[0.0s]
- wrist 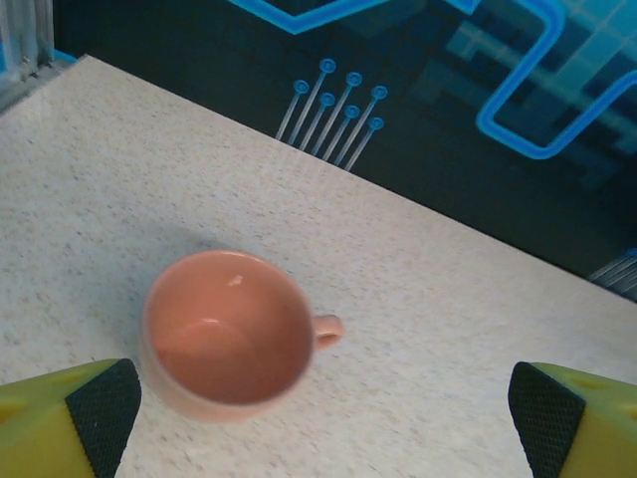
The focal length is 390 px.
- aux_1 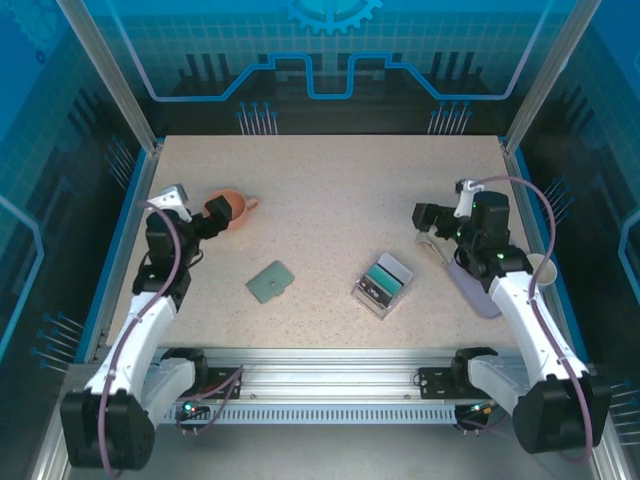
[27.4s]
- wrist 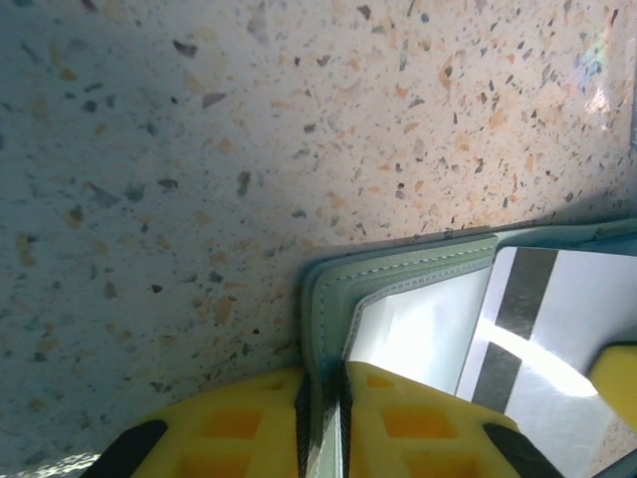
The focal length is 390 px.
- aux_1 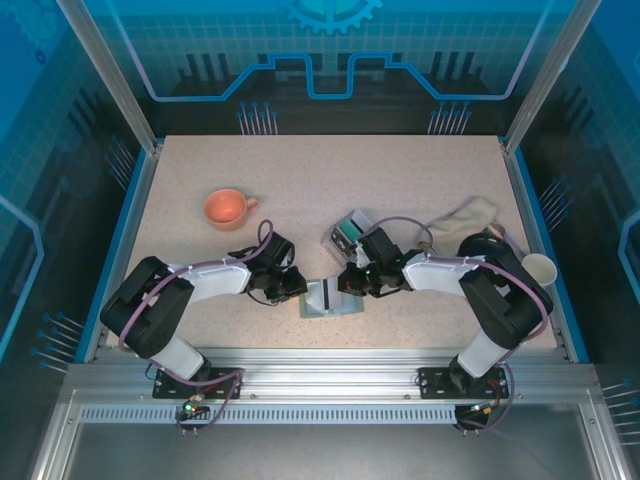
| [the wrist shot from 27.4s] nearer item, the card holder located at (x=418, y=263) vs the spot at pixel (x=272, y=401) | The spot at pixel (x=272, y=401). |
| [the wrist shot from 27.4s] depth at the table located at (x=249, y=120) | 6 cm. |
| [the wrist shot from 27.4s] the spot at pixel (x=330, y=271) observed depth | 8 cm. |
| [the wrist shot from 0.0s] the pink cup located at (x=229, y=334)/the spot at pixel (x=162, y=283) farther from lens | The pink cup located at (x=229, y=334). |
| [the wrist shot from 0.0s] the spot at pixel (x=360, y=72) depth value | 48 cm. |
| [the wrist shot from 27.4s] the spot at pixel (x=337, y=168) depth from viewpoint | 7 cm. |
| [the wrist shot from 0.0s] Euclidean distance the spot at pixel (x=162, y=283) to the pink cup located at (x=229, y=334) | 8 cm. |
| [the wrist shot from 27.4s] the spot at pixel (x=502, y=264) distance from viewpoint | 11 cm. |
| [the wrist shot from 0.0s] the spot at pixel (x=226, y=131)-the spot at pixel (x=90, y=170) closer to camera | The spot at pixel (x=90, y=170). |
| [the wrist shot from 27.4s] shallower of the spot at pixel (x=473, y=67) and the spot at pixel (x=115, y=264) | The spot at pixel (x=115, y=264). |
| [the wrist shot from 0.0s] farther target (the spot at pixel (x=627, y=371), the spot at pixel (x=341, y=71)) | The spot at pixel (x=627, y=371). |
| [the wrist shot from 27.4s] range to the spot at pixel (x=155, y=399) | 7 cm. |
